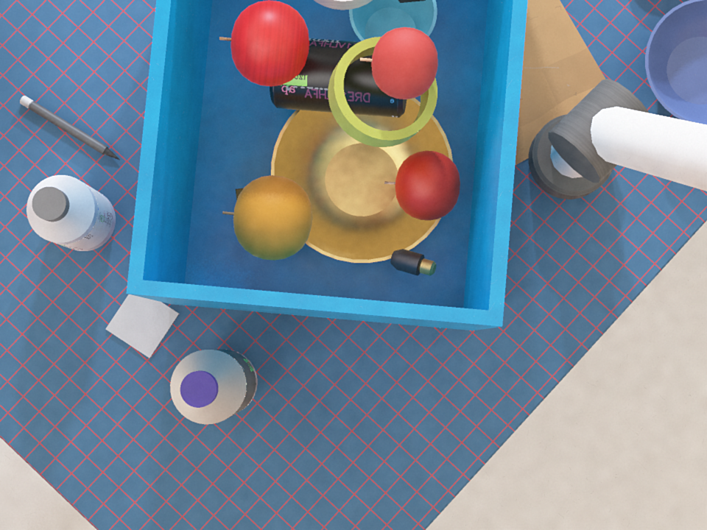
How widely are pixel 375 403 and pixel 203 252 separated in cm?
22.6

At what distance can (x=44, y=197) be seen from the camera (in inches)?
39.11

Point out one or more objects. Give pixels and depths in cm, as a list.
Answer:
- pen (66, 126): 112.1 cm
- bottle (71, 213): 101.1 cm

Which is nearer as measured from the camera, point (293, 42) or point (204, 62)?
point (293, 42)

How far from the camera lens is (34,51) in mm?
1136

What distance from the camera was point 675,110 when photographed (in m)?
1.108

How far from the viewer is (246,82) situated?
113.0cm

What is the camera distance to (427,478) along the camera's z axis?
1.105 meters

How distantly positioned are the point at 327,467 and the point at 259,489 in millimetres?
70

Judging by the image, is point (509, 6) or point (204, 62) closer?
point (509, 6)

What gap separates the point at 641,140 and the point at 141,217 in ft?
1.304

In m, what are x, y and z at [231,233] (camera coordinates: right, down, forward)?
(-0.121, -0.031, 1.119)

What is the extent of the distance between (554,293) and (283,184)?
302mm

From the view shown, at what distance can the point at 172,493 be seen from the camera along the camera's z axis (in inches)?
43.46

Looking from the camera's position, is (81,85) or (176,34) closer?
(176,34)

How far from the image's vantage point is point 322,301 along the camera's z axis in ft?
2.942

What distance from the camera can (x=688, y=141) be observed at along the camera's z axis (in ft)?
2.685

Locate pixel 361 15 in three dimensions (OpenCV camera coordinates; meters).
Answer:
(0.008, -0.244, 1.104)
